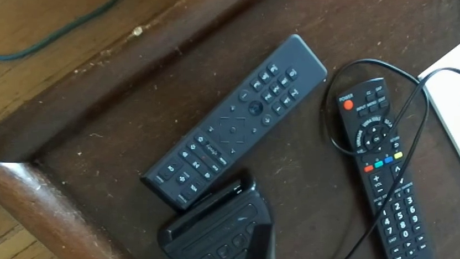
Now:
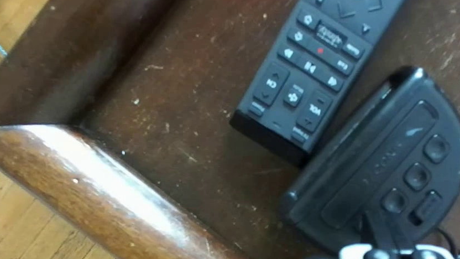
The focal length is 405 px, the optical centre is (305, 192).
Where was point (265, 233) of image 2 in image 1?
[148, 247]
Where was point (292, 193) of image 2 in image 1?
[169, 230]
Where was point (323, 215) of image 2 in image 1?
[184, 252]
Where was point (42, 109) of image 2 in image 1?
[16, 153]
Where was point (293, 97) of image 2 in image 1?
[182, 178]
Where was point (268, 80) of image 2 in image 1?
[169, 166]
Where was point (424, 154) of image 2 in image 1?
[245, 230]
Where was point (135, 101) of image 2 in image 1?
[79, 153]
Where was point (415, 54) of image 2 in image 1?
[262, 163]
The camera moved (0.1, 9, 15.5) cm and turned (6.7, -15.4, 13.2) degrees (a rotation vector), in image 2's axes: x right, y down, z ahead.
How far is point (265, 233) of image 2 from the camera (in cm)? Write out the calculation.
In image 1: (148, 247)
Lens distortion: small
Without the rotation = (148, 247) rotated by (-6.7, 15.4, -13.2) degrees = (282, 313)
Disparity in y = 313 - 233 = 80 px
Pixels from centre = 313 - 192 = 121 px
Depth = (focal length * move down - pixels from centre * move ahead) / disparity = (405 * 9 - 121 * 15.5) / 80 = (3645 - 1875.5) / 80 = 1769.5 / 80 = 22.1 cm
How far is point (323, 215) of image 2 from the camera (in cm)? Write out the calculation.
In image 1: (184, 252)
Lens distortion: small
Without the rotation = (184, 252) rotated by (-6.7, 15.4, -13.2) degrees = (316, 312)
Disparity in y = 312 - 215 = 97 px
Pixels from centre = 312 - 192 = 120 px
Depth = (focal length * move down - pixels from centre * move ahead) / disparity = (405 * 9 - 120 * 15.5) / 97 = (3645 - 1860) / 97 = 1785 / 97 = 18.4 cm
